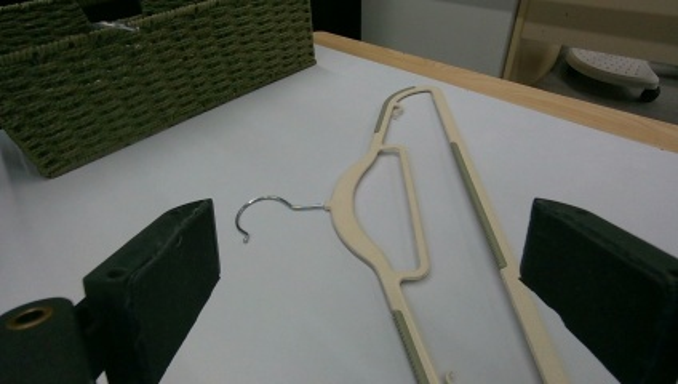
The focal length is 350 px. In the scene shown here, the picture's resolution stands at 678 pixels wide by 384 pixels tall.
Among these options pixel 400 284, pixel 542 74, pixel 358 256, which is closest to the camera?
pixel 400 284

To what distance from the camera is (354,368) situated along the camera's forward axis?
0.199 meters

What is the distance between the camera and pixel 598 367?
0.188 m

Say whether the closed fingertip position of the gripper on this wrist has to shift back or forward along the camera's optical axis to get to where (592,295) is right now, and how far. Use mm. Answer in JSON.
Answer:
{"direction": "back", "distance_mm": 38}

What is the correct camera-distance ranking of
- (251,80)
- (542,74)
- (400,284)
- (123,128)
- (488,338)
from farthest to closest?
1. (542,74)
2. (251,80)
3. (123,128)
4. (400,284)
5. (488,338)

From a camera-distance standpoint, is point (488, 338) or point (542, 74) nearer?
point (488, 338)

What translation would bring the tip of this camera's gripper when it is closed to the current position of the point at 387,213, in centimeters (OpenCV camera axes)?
(3.2, 1.2, 17.6)

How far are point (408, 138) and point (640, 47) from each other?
123.2cm

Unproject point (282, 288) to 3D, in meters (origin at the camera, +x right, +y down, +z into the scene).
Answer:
(-0.039, 0.068, 0.243)

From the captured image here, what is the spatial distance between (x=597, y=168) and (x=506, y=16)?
1.248 meters

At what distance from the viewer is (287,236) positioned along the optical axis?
279 millimetres

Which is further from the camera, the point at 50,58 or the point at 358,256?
the point at 50,58

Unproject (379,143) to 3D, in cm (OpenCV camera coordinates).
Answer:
(4.2, -4.9, 35.3)

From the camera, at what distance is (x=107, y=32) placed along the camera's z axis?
1.120 feet

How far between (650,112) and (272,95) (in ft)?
5.544

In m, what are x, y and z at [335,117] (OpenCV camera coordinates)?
(-0.004, -0.087, 0.410)

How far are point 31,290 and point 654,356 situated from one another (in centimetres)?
35.1

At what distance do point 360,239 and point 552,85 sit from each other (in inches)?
71.16

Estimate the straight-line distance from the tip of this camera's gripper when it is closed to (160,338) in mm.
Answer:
66

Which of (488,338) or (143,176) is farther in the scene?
(143,176)

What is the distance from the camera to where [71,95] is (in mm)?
344

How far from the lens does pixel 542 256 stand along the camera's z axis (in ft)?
0.288

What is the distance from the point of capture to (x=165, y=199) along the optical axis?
12.78 inches

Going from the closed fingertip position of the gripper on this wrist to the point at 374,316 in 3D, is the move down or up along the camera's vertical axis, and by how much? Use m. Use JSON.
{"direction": "down", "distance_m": 0.073}

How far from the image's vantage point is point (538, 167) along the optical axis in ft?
1.034

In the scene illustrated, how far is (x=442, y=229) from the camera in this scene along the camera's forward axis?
0.270 metres

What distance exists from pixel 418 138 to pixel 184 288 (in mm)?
320
